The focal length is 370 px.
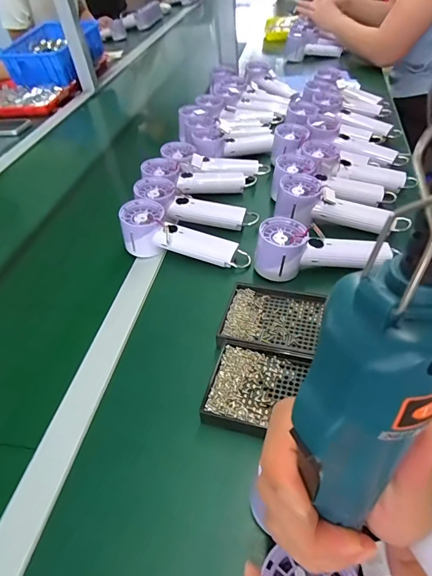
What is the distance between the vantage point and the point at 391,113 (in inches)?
31.55

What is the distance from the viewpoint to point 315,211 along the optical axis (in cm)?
54.3

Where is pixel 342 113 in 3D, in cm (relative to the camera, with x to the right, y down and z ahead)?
(26.1, -35.8, 75.7)

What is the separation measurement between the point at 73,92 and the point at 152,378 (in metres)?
0.97

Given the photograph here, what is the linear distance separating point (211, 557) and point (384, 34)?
4.009 ft

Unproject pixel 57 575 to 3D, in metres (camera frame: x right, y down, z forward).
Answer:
(-0.132, 0.241, 0.302)

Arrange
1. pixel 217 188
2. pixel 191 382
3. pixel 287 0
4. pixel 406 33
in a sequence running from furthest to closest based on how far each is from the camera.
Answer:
pixel 287 0 > pixel 406 33 > pixel 217 188 > pixel 191 382

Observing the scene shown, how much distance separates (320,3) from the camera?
3.770 ft

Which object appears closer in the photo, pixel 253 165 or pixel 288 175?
pixel 288 175

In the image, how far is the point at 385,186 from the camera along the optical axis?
596 mm

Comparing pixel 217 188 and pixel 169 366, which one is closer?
pixel 169 366

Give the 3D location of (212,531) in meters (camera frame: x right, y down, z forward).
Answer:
(-0.003, 0.273, 0.402)

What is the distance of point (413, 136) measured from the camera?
1.09 meters

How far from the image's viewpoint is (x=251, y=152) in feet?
2.41

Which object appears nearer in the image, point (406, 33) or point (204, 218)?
point (204, 218)

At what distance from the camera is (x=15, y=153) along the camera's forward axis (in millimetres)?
902

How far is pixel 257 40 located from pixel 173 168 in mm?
2178

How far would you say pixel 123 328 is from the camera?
21.05 inches

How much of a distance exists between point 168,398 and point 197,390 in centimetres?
4.4

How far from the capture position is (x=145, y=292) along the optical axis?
21.40 inches

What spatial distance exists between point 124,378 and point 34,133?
76.4 centimetres

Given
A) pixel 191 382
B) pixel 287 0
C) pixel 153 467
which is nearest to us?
pixel 153 467

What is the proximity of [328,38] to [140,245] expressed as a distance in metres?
1.05
